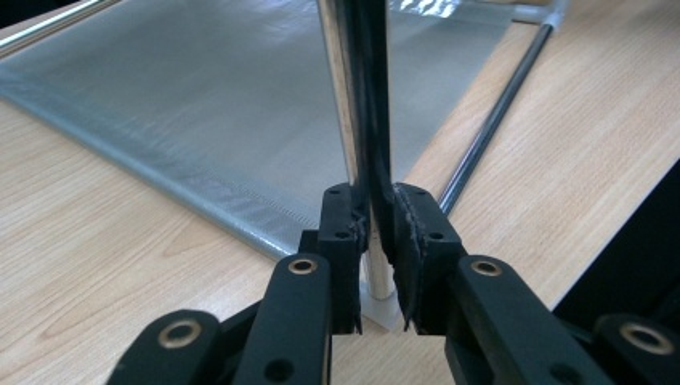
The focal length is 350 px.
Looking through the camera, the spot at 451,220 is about 16.7 cm away.
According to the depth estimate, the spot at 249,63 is 28.7 cm from the camera.
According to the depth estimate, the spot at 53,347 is 15.3 cm from the camera.
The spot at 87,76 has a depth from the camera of 31.0 cm.
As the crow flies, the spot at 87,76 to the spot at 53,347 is 25.5 cm.
